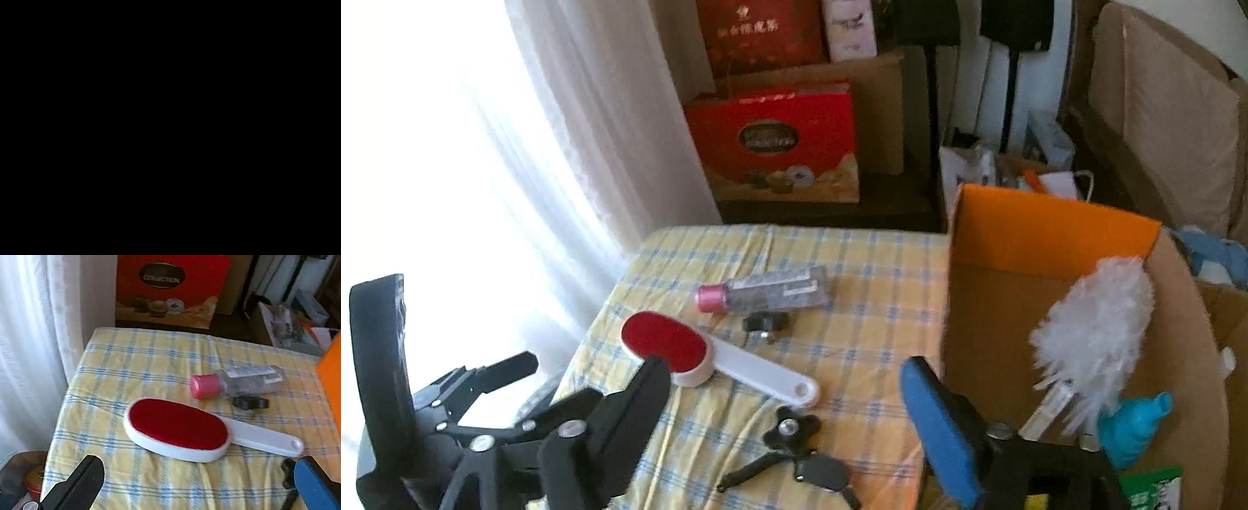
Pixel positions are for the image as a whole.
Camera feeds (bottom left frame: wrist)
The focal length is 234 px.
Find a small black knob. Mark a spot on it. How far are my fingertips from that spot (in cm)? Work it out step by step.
Where the fingertips would meet: at (198, 453), depth ≈ 13.1 cm
Small black knob: at (252, 403), depth ≈ 25.8 cm
Ahead = object depth - fingertip depth = 25.8 - 13.1 = 12.7 cm
Right of the fingertips ≈ 6.0 cm
Down from the fingertips ≈ -2.3 cm
Total distance = √(ahead² + right² + down²) = √(12.7² + 6.0² + (-2.3)²) = 14.2 cm
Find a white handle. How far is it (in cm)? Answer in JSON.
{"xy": [266, 438], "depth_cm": 24.3}
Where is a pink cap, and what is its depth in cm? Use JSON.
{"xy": [204, 386], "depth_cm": 25.6}
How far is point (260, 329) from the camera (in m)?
0.704
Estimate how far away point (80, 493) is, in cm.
7.9
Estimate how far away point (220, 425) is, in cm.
23.2
